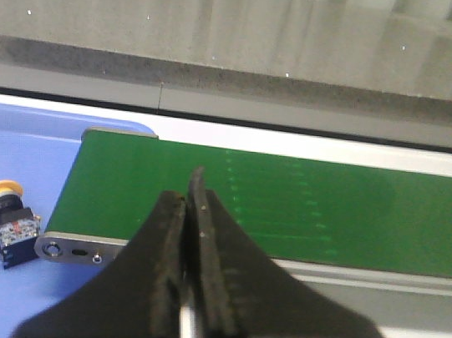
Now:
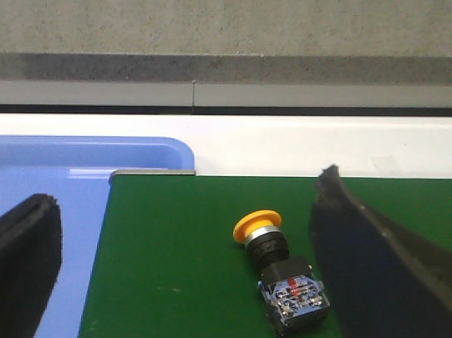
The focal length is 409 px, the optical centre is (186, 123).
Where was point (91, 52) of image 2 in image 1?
[76, 45]
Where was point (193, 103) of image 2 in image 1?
[158, 105]
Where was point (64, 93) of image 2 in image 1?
[44, 80]
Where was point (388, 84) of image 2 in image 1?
[322, 108]
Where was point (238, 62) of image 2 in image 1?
[201, 71]
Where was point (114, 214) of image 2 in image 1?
[84, 154]
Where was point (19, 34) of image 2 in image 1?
[13, 24]
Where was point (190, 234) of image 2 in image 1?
[149, 173]
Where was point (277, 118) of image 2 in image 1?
[230, 127]
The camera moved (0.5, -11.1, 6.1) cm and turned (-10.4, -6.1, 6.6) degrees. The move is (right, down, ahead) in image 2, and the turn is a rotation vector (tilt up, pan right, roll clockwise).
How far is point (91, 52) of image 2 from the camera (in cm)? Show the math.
Match in image 1: (76, 45)
Lens distortion: small
Without the rotation = (76, 45) rotated by (10.4, 6.1, -6.6) degrees = (105, -21)
Shift in y = -21 - 52 = -73 px
Pixels from centre = -21 - 123 = -144 px
Depth = (focal length * move down - pixels from centre * move ahead) / shift = (409 * (-11.1) - (-144) * 6.1) / (-73) = (-4539.9 - (-878.4)) / (-73) = -3661.5 / (-73) = 50.2 cm
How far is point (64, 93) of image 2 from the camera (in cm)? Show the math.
Match in image 1: (44, 80)
Lens distortion: small
Without the rotation = (44, 80) rotated by (10.4, 6.1, -6.6) degrees = (79, 20)
Shift in y = 20 - 93 = -73 px
Pixels from centre = 20 - 123 = -103 px
Depth = (focal length * move down - pixels from centre * move ahead) / shift = (409 * (-11.1) - (-103) * 6.1) / (-73) = (-4539.9 - (-628.3)) / (-73) = -3911.6 / (-73) = 53.6 cm
